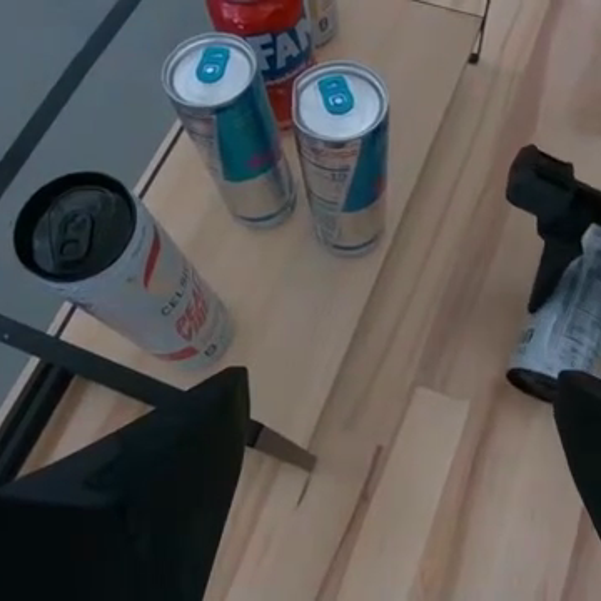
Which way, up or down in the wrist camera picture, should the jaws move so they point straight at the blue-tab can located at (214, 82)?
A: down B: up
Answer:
B
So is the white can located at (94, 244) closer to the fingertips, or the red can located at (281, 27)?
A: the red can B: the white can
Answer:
B
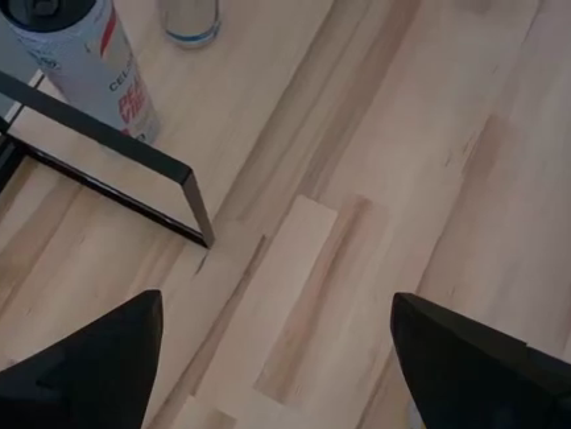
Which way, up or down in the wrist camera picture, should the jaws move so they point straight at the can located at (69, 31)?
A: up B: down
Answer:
A
